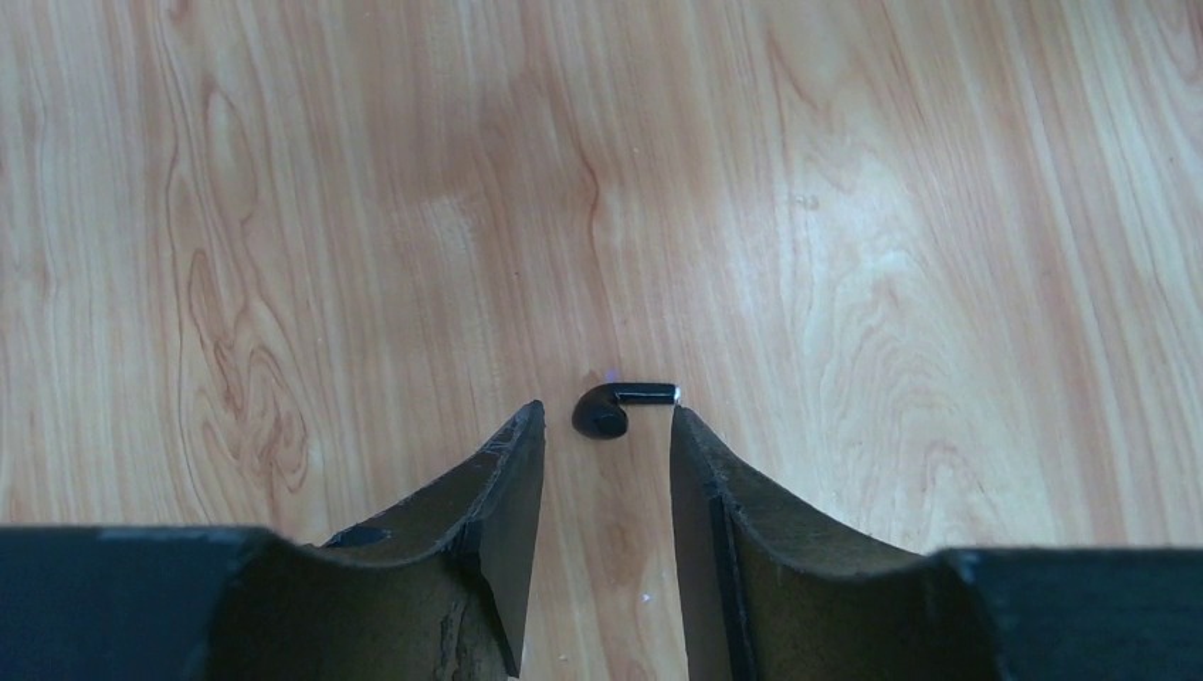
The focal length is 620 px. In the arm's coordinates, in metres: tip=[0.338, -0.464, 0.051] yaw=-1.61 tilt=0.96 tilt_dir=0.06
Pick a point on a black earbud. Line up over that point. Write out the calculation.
Black earbud: pixel (599, 417)
Where the gripper would land: (620, 412)
Gap right in the image ≈ -0.006 m
Gap up in the image ≈ -0.001 m
Image right, in the arm's axes = (cos(yaw), sin(yaw)) = (cos(-1.61), sin(-1.61)) = (-0.039, -0.999)
Image up, in the arm's axes = (-sin(yaw), cos(yaw)) = (0.999, -0.039)
Move = gap right × image right + gap up × image up = -0.006 × (-0.039, -0.999) + (-0.001) × (0.999, -0.039) = (-0.001, 0.006) m
Target = tip + move = (0.338, -0.464) + (-0.001, 0.006) = (0.337, -0.458) m
Distance to move = √((-0.001)² + 0.006²) = 0.006 m
Lined up before moving (within 0.02 m)? 0.006 < 0.02, so yes
